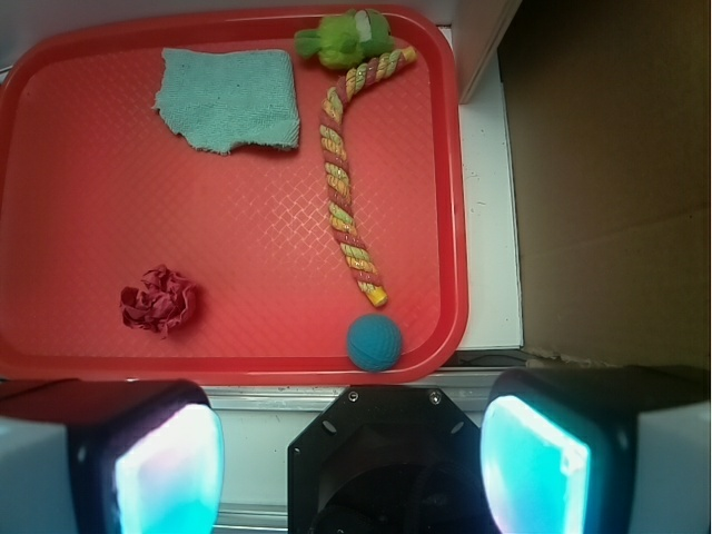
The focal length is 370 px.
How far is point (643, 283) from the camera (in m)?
0.160
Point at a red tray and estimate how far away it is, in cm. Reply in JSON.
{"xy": [68, 356], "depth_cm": 28.7}
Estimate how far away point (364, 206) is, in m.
0.288
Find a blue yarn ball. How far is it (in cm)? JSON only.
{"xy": [374, 340], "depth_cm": 24.7}
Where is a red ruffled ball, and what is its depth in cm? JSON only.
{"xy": [159, 300], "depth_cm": 26.3}
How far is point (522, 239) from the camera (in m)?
0.281
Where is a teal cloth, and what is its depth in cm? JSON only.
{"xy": [230, 99], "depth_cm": 29.4}
